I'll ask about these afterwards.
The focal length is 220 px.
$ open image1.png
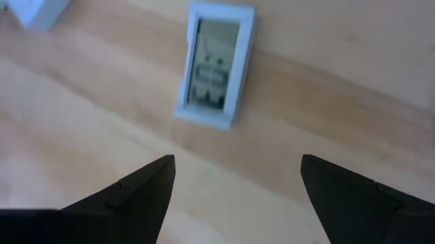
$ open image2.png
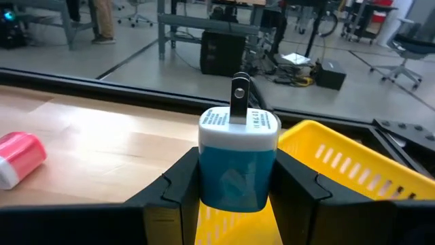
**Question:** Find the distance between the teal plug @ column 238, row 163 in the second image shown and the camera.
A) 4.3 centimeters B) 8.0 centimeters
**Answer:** B) 8.0 centimeters

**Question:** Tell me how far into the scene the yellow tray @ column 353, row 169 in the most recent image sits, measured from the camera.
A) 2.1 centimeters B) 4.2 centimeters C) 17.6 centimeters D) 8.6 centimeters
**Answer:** C) 17.6 centimeters

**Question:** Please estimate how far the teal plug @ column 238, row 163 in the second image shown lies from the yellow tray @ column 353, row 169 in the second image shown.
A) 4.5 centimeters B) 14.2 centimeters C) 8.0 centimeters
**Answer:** B) 14.2 centimeters

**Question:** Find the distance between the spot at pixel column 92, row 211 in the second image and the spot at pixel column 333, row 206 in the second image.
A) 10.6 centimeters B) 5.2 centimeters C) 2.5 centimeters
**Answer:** B) 5.2 centimeters

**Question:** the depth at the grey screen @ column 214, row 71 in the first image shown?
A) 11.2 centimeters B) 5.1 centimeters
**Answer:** A) 11.2 centimeters

